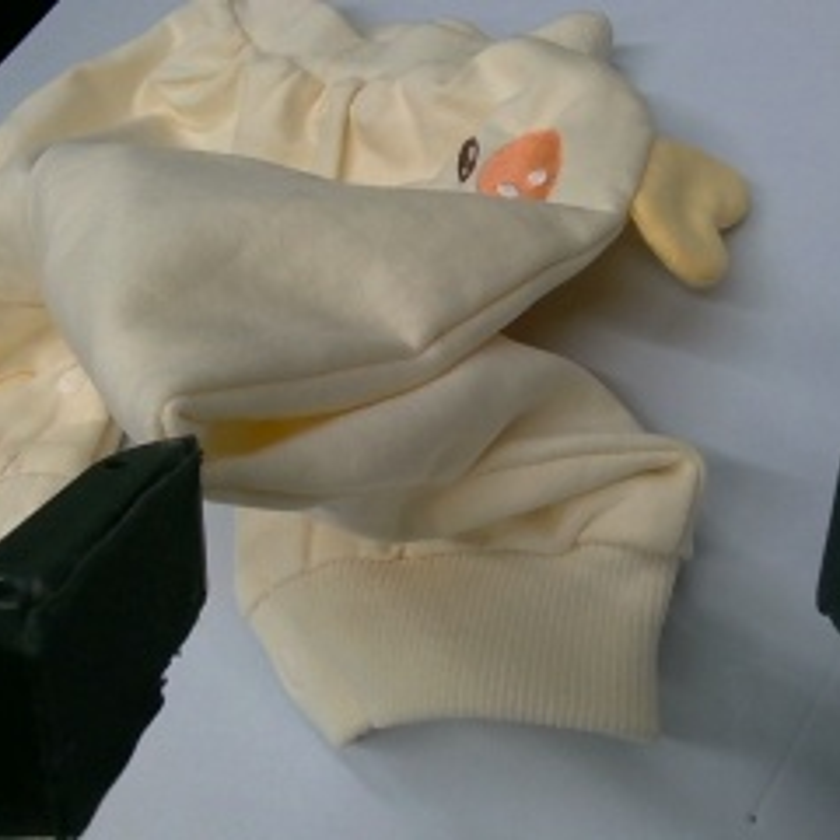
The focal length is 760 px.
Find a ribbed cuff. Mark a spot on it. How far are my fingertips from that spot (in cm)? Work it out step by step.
Where the fingertips would meet: at (496, 464), depth ≈ 11.2 cm
Ribbed cuff: at (484, 645), depth ≈ 14.6 cm
Ahead = object depth - fingertip depth = 14.6 - 11.2 = 3.4 cm
Right of the fingertips ≈ 0.0 cm
Down from the fingertips ≈ 3.7 cm
Straight-line distance = √(ahead² + right² + down²) = √(3.4² + 0.0² + 3.7²) = 5.0 cm
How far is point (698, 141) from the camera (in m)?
0.21
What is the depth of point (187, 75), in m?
0.31
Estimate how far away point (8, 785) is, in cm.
6.2
